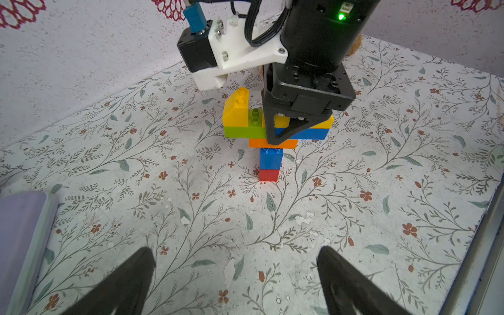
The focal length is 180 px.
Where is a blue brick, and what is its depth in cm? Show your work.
Position in the image: (272, 155)
Edges: (260, 158), (281, 159)
Span in the image = sqrt((281 - 260)**2 + (159 - 158)**2) = 21 px
True span ~ 3.1 cm
Depth = focal length * true span / span in the image = 180 * 3.1 / 21 = 26.6 cm
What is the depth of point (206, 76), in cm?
16.2
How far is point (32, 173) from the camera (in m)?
0.36
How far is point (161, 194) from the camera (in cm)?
30.8
